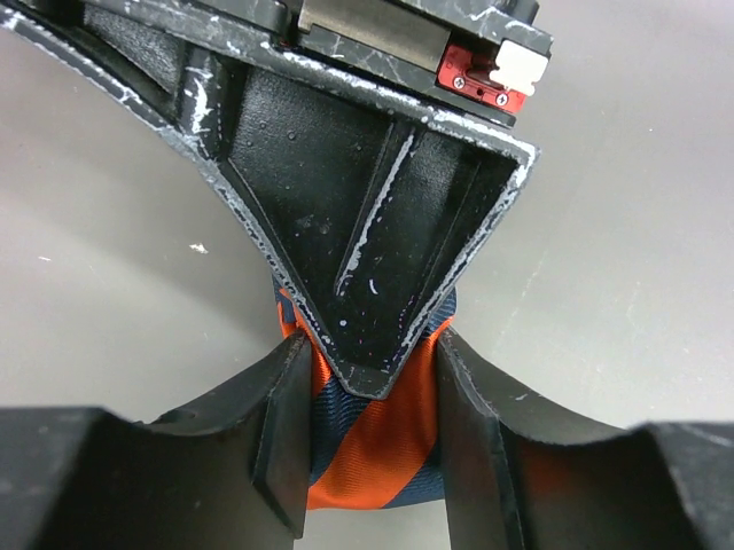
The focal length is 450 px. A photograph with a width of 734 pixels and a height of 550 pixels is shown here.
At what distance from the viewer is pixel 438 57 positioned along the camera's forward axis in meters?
0.087

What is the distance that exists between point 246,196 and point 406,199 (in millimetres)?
34

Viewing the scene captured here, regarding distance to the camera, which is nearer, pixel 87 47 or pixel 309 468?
pixel 87 47

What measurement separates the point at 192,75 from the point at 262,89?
0.045ft

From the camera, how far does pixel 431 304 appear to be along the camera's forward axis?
109mm

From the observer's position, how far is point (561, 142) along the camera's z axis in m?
0.179

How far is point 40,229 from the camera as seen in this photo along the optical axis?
171 mm

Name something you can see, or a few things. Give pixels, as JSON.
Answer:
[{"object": "orange-and-navy striped tie", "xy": [373, 453]}]

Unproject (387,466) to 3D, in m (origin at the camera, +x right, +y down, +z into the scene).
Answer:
(0.004, 0.054, 0.126)

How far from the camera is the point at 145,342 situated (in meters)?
0.166

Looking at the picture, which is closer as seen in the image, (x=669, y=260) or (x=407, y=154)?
(x=407, y=154)

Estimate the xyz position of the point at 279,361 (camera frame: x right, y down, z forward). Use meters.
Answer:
(-0.023, 0.021, 0.108)

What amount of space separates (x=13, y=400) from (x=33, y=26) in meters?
0.149

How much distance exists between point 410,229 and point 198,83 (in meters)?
0.051

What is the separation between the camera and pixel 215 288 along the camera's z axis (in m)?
0.169

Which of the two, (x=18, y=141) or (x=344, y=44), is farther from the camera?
(x=18, y=141)

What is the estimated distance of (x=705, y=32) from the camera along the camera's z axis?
18.7 centimetres

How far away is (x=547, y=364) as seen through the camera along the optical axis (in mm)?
168
